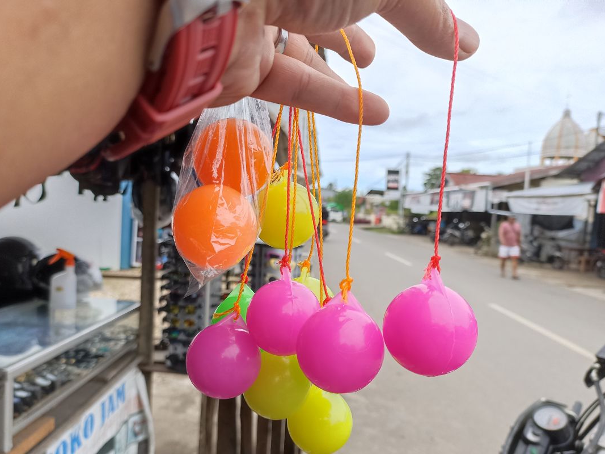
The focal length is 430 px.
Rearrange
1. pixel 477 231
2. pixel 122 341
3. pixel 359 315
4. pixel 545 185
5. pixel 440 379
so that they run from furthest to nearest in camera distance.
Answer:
pixel 477 231, pixel 545 185, pixel 440 379, pixel 122 341, pixel 359 315

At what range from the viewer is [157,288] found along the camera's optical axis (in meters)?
6.32

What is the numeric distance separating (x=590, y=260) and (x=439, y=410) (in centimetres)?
1110

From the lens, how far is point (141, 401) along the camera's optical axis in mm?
2595

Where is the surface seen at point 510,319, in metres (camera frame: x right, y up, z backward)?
(3.09, -1.37, -6.52)

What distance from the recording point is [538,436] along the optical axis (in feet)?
7.89

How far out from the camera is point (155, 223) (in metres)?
2.69

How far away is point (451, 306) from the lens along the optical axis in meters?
0.69

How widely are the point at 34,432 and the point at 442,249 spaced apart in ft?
56.9

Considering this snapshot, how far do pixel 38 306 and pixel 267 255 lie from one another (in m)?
1.51

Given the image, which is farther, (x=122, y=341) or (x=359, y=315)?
(x=122, y=341)

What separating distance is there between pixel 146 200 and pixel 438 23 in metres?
2.42

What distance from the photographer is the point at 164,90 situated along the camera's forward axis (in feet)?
1.10

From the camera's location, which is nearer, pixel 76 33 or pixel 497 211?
pixel 76 33

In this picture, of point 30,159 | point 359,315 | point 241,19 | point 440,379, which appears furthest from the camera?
point 440,379

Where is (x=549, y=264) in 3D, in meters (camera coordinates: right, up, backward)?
(7.67, -1.15, -13.61)

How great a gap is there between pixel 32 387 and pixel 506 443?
8.14 ft

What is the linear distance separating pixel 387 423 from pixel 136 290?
395 centimetres

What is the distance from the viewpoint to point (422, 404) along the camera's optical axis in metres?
3.88

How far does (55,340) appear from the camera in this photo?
1871 mm

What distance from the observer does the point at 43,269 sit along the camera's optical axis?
8.29 ft

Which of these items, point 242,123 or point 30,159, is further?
point 242,123

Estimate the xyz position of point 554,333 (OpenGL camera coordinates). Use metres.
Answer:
(3.38, -1.44, -5.90)
